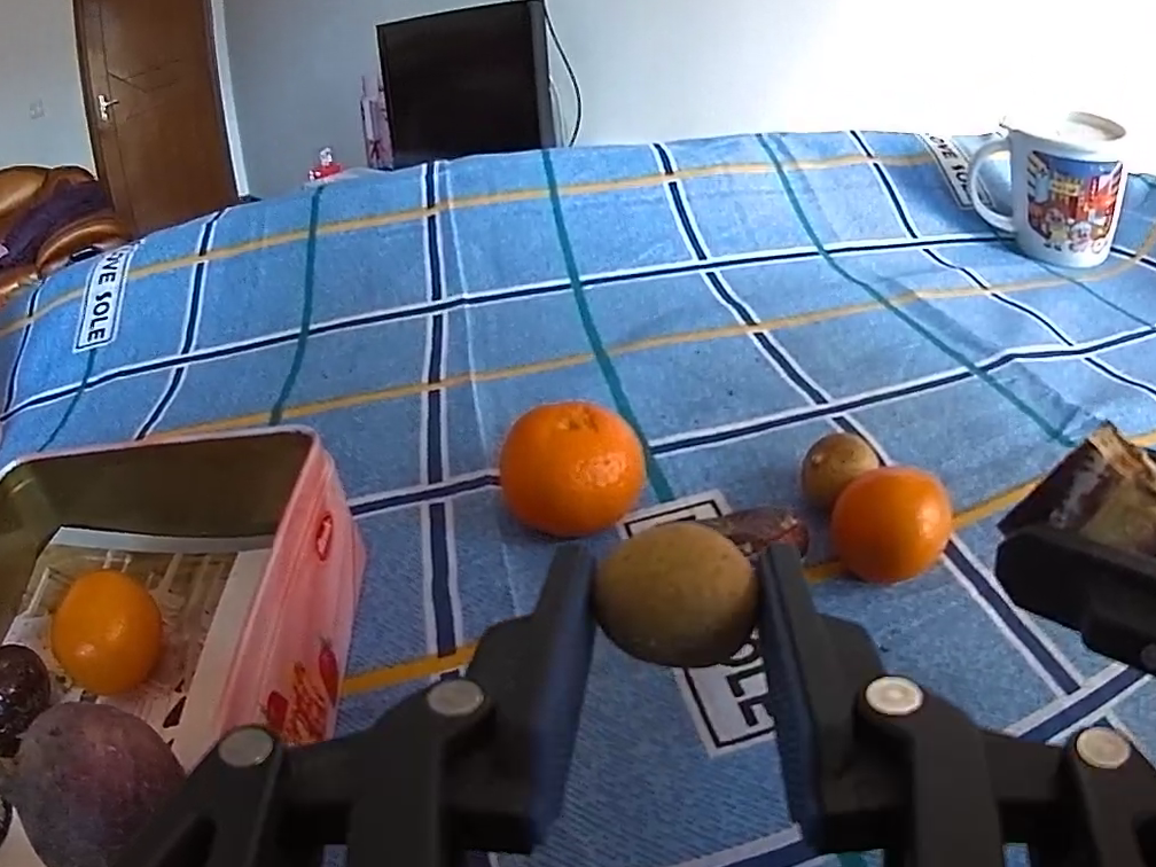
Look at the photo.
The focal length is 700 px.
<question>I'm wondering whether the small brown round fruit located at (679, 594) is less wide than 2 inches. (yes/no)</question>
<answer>yes</answer>
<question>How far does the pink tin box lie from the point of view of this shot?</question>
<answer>approximately 8.0 inches</answer>
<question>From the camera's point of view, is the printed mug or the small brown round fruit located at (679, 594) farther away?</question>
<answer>the printed mug</answer>
